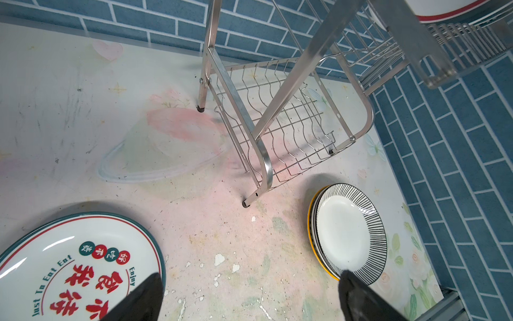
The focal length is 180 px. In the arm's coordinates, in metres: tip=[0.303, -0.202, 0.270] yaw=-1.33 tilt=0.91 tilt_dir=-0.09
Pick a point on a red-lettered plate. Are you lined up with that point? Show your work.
Red-lettered plate: pixel (69, 266)
Spot straight below the gripper: (194, 256)
Error right in the image ≈ -0.169 m
Error up in the image ≈ -0.009 m
Image right, in the arm's axes = (cos(yaw), sin(yaw)) = (cos(-1.33), sin(-1.33)) = (0.238, -0.971)
Image up, in the arm's axes = (-sin(yaw), cos(yaw)) = (0.971, 0.238)
Move = error right × image right + error up × image up = -0.169 × (0.238, -0.971) + (-0.009) × (0.971, 0.238) = (-0.049, 0.162) m
Goal = tip + move = (0.303, -0.202) + (-0.049, 0.162) = (0.254, -0.040) m
Distance to move = √((-0.049)² + 0.162²) = 0.169 m
Lined up (within 0.02 m)? 0.169 ≥ 0.02, so no
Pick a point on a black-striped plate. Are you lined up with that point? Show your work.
Black-striped plate: pixel (349, 230)
Spot straight below the gripper: (194, 256)
Error right in the image ≈ 0.349 m
Error up in the image ≈ 0.047 m
Image right, in the arm's axes = (cos(yaw), sin(yaw)) = (cos(-1.33), sin(-1.33)) = (0.238, -0.971)
Image up, in the arm's axes = (-sin(yaw), cos(yaw)) = (0.971, 0.238)
Move = error right × image right + error up × image up = 0.349 × (0.238, -0.971) + 0.047 × (0.971, 0.238) = (0.129, -0.328) m
Goal = tip + move = (0.303, -0.202) + (0.129, -0.328) = (0.432, -0.530) m
Distance to move = √(0.129² + (-0.328)²) = 0.352 m
Lined up (within 0.02 m)? 0.352 ≥ 0.02, so no
